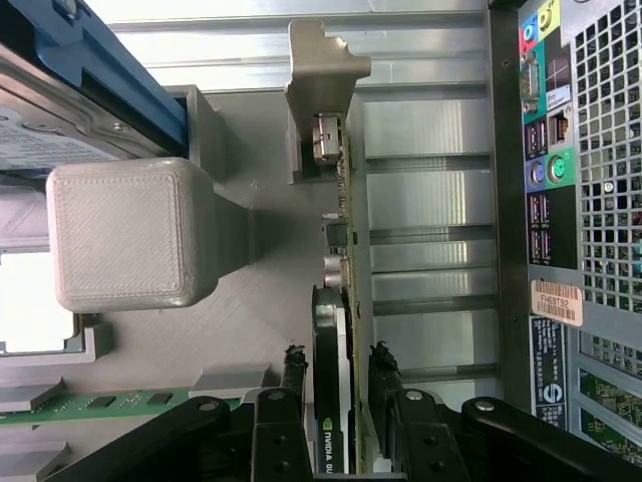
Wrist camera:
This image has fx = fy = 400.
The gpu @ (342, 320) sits 142mm from the camera.
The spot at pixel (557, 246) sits 184mm from the camera.
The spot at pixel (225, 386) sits 198mm from the camera.
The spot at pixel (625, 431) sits 172mm from the camera.
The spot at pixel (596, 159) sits 158mm from the camera.
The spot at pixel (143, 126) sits 139mm from the camera.
